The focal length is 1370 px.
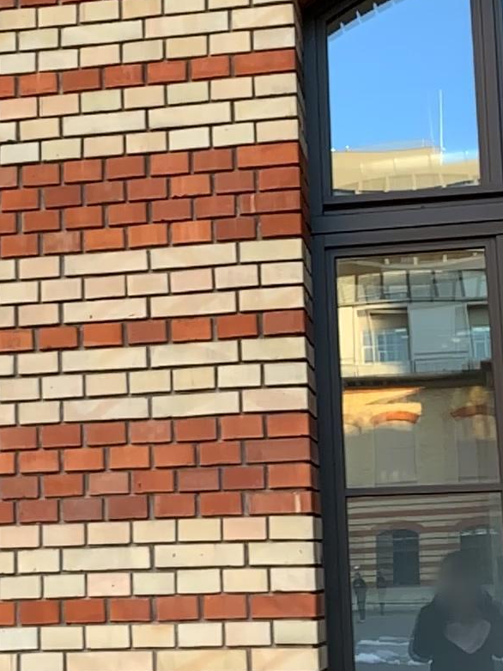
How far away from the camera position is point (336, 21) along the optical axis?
4.21m

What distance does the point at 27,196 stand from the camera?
402cm

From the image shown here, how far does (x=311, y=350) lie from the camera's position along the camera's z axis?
3.84 meters

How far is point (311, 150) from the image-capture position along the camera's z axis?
4.06 m

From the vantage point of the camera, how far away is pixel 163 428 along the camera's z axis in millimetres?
3844

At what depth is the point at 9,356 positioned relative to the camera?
3.95m

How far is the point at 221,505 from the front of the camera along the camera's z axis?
378 centimetres

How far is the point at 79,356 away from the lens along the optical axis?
3914mm
